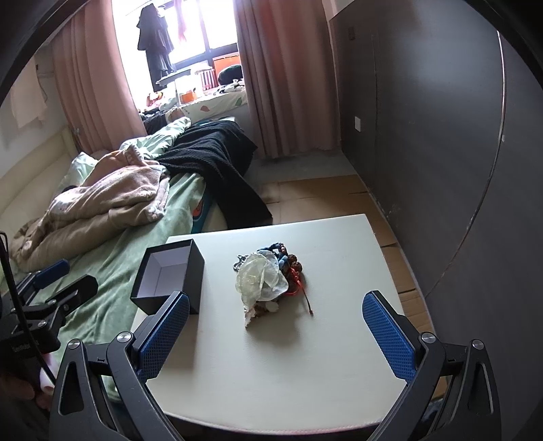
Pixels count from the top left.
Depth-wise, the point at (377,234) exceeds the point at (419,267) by 24.0 cm.
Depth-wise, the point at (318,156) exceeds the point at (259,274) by 134.0 cm.
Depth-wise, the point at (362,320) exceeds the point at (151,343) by 18.0 cm.
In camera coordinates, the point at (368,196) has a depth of 113.9 cm.
